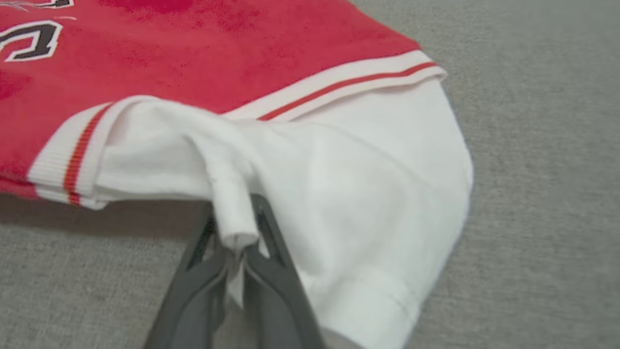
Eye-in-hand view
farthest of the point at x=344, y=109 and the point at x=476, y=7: the point at x=476, y=7
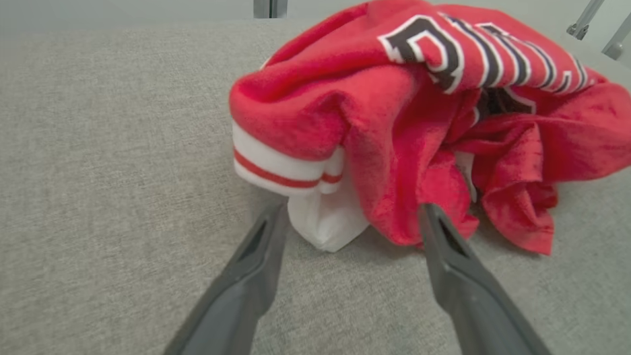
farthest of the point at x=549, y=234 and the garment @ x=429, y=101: the point at x=549, y=234
